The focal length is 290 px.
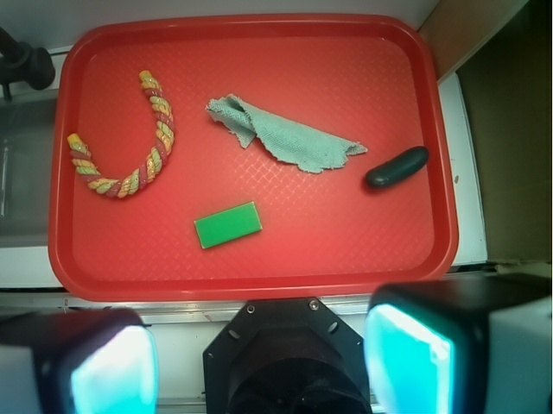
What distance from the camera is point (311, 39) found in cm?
31.0

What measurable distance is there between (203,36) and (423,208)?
0.303 metres

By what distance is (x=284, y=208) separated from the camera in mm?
292

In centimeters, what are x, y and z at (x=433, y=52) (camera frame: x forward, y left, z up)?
(30.7, -19.5, 18.2)

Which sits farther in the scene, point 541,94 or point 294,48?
point 294,48

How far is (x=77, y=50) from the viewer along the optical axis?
288 mm

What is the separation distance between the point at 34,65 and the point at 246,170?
24.4 centimetres

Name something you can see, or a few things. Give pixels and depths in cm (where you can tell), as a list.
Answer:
- curved multicoloured rope (163, 132)
- crumpled light blue cloth (289, 138): 29.0 cm
- red tray (259, 285): 27.7 cm
- plastic pickle (397, 168): 28.6 cm
- bright green block (227, 224): 28.0 cm

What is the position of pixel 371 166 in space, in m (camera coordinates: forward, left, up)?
(0.300, -0.116, 0.047)

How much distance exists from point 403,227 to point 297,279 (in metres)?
0.126

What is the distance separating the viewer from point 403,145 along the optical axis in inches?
11.99

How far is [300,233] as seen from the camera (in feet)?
0.955

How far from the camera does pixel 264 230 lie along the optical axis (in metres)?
0.289

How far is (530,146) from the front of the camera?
232 mm

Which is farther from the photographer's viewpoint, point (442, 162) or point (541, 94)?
point (442, 162)

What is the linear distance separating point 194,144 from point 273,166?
84 millimetres

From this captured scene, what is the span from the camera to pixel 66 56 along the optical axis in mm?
300
